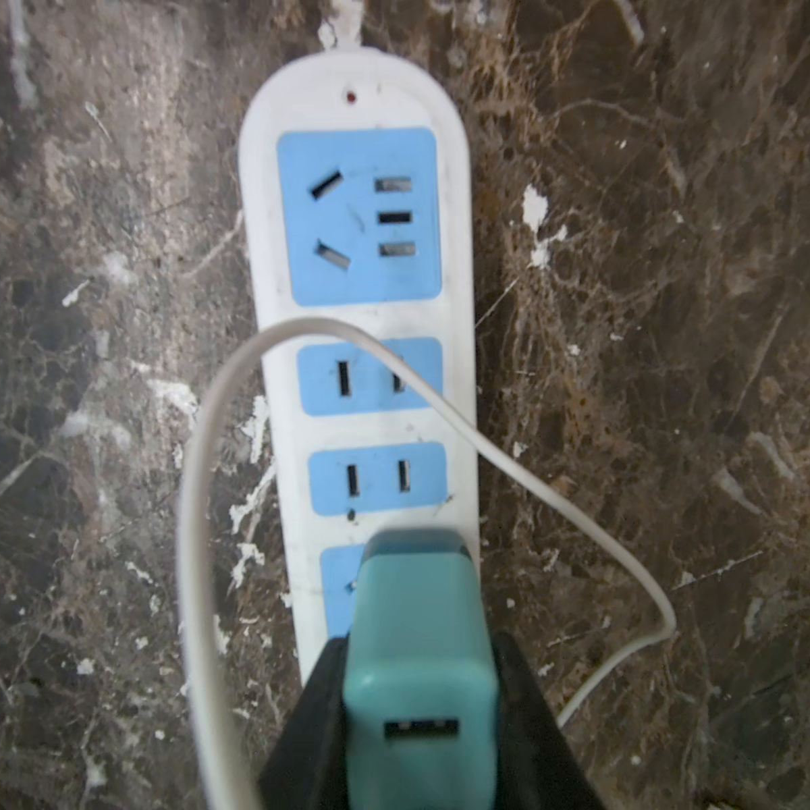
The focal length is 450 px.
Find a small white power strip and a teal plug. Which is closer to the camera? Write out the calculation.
Small white power strip: at (352, 147), depth ≈ 9.7 cm
Teal plug: at (419, 690), depth ≈ 7.2 cm
Comparison: 7.2 < 9.7
Closer: teal plug
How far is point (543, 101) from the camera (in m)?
0.125
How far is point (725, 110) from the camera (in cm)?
13.0
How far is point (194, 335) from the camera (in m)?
0.129
